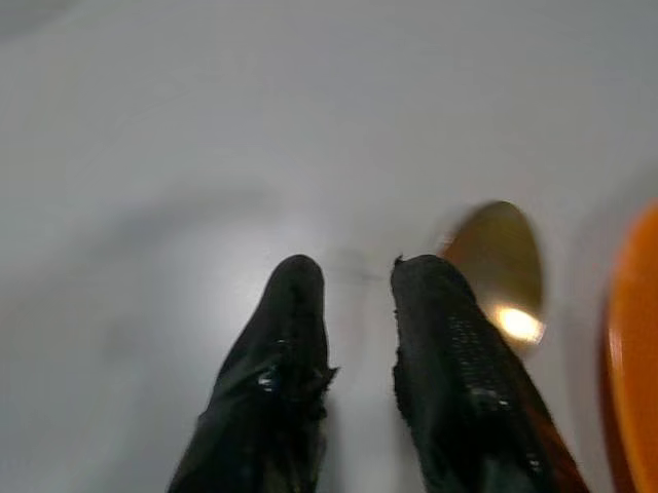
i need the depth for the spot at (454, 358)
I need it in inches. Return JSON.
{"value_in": 2.5}
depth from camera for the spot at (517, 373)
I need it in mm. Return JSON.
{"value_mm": 62}
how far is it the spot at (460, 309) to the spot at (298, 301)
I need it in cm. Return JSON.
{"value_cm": 2.9}
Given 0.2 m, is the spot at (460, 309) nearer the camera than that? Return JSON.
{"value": true}
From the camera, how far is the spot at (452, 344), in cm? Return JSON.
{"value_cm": 6.4}
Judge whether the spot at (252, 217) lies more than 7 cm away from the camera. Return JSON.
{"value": true}
